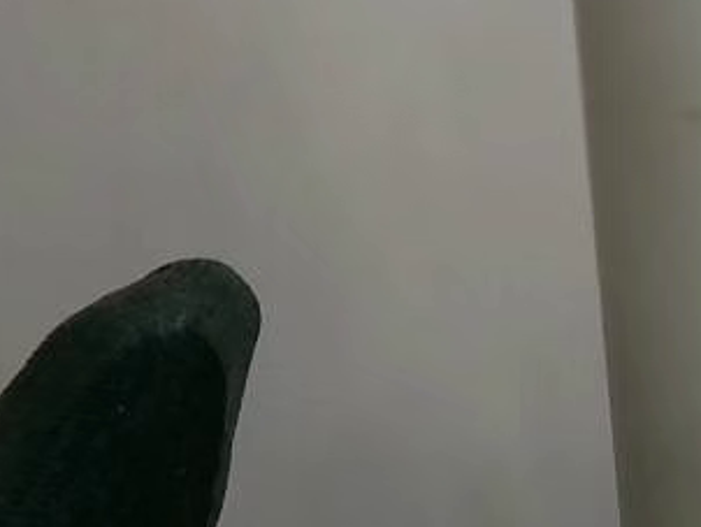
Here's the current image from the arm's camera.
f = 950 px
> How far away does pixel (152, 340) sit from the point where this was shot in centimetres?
8.1cm
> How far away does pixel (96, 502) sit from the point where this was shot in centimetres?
7.0cm
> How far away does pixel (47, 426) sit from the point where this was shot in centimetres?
7.3cm
